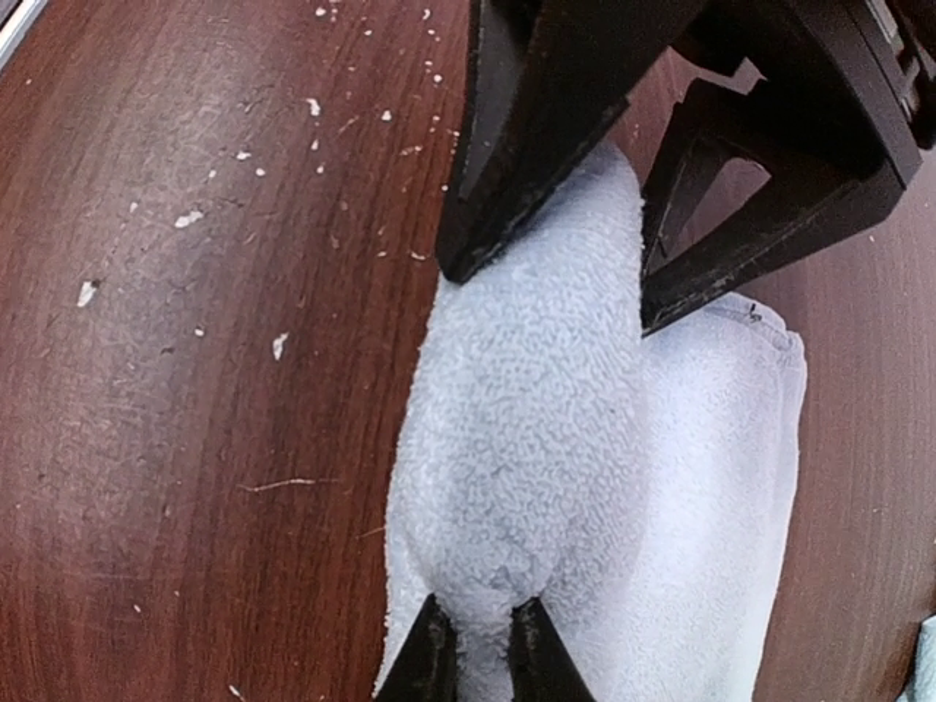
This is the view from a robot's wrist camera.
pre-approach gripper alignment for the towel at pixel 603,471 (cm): 2.1 right; 3.4 up
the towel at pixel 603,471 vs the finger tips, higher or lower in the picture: higher
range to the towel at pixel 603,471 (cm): 8.3
